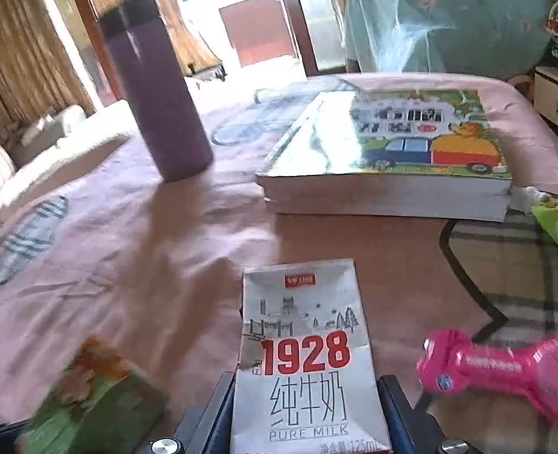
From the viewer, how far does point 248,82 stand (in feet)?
9.435

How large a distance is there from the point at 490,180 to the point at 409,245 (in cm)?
6.2

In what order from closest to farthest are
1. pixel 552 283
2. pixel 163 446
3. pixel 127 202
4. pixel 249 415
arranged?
pixel 163 446 → pixel 249 415 → pixel 552 283 → pixel 127 202

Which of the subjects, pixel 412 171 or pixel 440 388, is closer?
pixel 440 388

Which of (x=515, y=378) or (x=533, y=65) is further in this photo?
(x=533, y=65)

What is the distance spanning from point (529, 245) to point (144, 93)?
33.2cm

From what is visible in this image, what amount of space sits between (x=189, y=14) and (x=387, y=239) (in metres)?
3.751

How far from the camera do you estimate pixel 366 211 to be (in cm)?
21.1

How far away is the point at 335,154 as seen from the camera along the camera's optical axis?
0.739ft

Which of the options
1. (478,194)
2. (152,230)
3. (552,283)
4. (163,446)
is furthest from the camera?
(152,230)

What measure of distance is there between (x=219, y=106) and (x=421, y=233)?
1.384 ft

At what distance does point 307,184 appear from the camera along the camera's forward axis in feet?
0.716

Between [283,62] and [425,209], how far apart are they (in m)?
3.344

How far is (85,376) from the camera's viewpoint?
0.132m

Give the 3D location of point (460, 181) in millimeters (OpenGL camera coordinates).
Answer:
(102, 29, -177)

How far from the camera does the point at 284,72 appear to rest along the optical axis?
2.795 meters

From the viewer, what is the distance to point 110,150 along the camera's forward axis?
1259mm

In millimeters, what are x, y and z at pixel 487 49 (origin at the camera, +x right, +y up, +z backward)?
(790, 760, -1062)

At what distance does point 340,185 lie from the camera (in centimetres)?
21.0

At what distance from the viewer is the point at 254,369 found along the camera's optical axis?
107mm

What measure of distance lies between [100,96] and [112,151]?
128.7 centimetres

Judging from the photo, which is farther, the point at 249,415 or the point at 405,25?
the point at 405,25

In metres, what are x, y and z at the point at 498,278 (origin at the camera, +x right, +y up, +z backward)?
(0.111, -0.022, -0.147)
